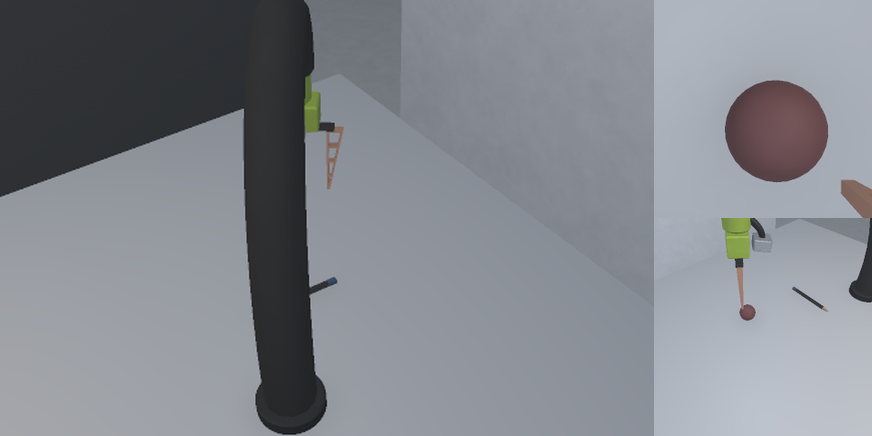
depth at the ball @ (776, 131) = 144mm
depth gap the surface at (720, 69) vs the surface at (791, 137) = 32mm
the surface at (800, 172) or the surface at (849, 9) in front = the surface at (800, 172)
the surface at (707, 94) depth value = 178mm
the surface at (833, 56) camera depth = 187mm
